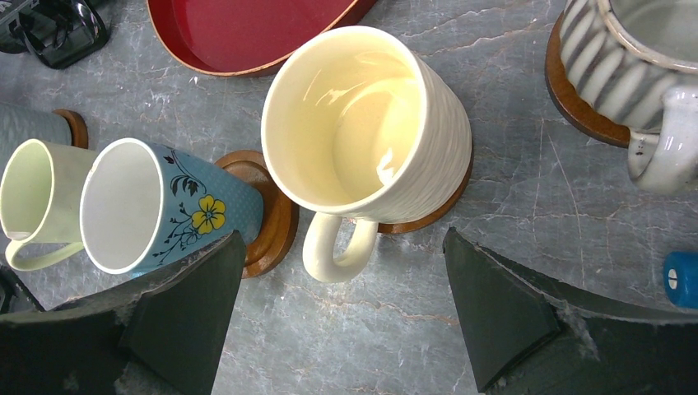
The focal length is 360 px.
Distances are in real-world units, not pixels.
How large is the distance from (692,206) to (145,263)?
0.29 metres

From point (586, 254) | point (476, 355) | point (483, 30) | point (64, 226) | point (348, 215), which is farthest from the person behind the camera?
point (64, 226)

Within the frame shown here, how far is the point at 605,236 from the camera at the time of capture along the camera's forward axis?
0.20 metres

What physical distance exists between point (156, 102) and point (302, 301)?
0.895 ft

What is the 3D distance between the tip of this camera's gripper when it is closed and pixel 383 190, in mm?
27

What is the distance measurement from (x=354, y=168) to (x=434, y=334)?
124 millimetres

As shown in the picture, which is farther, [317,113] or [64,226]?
[64,226]

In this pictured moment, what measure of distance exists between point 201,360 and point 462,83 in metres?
0.22

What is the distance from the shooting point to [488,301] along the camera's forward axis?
0.10 metres

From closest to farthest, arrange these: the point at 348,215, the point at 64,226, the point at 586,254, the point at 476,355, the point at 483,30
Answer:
1. the point at 476,355
2. the point at 348,215
3. the point at 586,254
4. the point at 483,30
5. the point at 64,226

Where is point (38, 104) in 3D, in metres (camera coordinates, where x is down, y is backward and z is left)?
(-0.134, -0.498, 0.436)

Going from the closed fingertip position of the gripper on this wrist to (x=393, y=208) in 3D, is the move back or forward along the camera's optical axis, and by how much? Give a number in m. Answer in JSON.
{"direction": "forward", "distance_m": 0.025}

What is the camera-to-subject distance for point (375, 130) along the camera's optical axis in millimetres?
245

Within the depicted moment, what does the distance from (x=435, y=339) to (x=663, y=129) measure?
0.17 metres

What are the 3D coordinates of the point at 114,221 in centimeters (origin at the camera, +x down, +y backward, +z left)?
(1.5, -23.6, 15.5)

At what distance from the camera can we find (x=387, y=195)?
0.516 ft

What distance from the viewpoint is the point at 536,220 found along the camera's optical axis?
8.40 inches

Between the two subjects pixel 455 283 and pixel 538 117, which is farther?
pixel 538 117

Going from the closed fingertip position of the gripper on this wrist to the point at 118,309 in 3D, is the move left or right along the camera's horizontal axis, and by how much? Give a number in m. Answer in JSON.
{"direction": "left", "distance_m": 0.044}

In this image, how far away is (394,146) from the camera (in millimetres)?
239

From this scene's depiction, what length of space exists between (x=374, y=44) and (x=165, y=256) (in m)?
0.16

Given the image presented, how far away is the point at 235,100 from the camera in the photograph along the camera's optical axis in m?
0.33

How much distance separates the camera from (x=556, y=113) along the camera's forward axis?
21.5 cm

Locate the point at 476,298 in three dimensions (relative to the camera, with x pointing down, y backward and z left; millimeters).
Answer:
(32, -113, -41)

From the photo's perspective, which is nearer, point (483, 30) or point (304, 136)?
point (304, 136)

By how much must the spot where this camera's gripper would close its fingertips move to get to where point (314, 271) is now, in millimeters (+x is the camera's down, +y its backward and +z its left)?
(22, -37, 15)

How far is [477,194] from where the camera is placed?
22.9 cm
